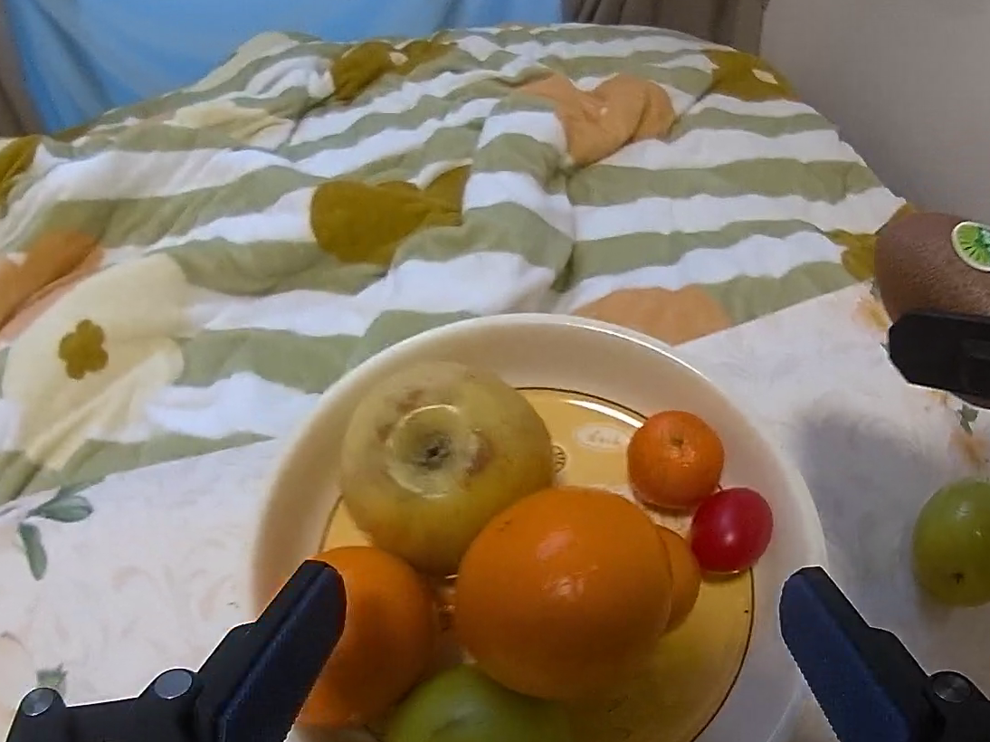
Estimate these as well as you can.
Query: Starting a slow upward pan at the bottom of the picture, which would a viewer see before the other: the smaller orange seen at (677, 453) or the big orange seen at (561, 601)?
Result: the big orange
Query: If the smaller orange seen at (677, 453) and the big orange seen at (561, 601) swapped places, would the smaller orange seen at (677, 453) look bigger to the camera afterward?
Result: yes
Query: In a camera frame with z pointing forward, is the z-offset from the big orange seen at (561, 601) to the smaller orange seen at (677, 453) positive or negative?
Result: positive
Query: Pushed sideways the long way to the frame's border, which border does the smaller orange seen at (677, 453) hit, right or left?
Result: left
